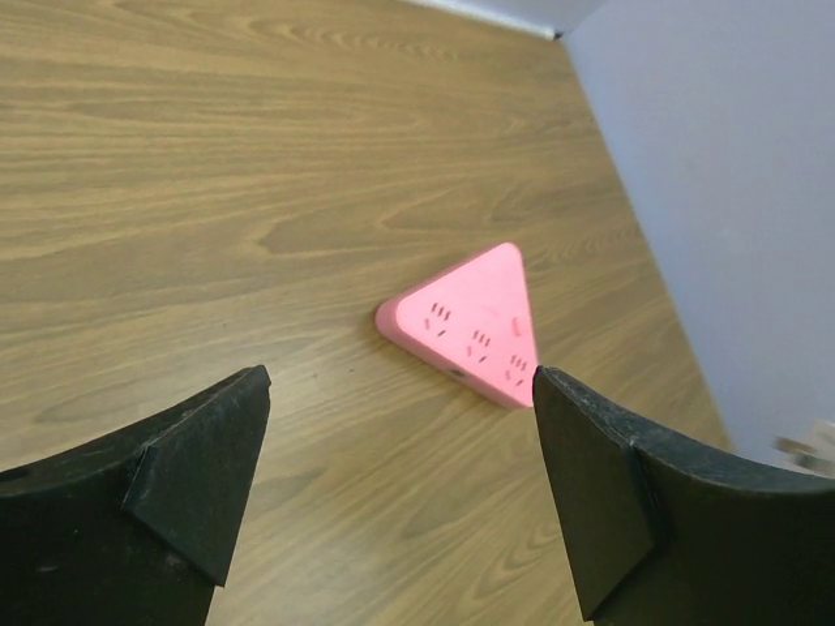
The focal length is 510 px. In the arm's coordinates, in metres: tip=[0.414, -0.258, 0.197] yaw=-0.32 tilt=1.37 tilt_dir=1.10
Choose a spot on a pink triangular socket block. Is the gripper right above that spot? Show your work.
Pink triangular socket block: pixel (465, 320)
Going straight down, the gripper lands at: (216, 460)
Error right in the picture ≈ 0.153 m
Error up in the picture ≈ 0.111 m
Picture right, in the arm's axes = (cos(yaw), sin(yaw)) = (cos(-0.32), sin(-0.32)) = (0.949, -0.315)
Picture up, in the arm's axes = (-sin(yaw), cos(yaw)) = (0.315, 0.949)
Move = error right × picture right + error up × picture up = 0.153 × (0.949, -0.315) + 0.111 × (0.315, 0.949) = (0.180, 0.057) m
Goal = tip + move = (0.414, -0.258) + (0.180, 0.057) = (0.594, -0.201) m
Length of the move = √(0.180² + 0.057²) = 0.189 m
Lined up (within 0.02 m)? 0.189 ≥ 0.02, so no
